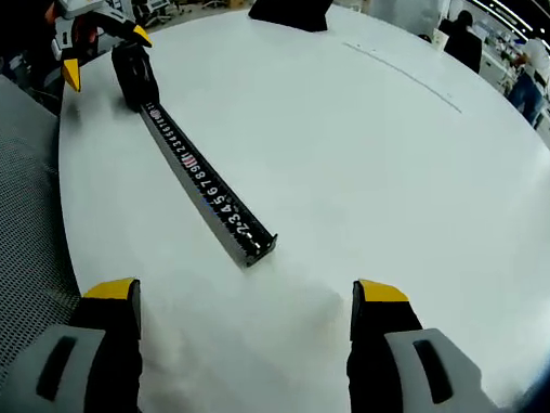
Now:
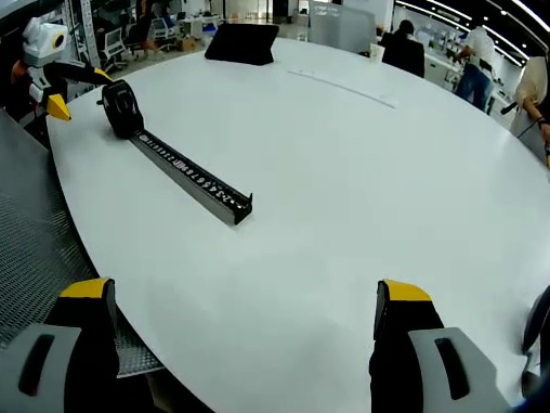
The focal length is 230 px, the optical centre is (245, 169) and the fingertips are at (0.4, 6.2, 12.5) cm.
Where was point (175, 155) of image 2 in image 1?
[187, 145]
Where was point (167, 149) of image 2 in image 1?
[178, 134]
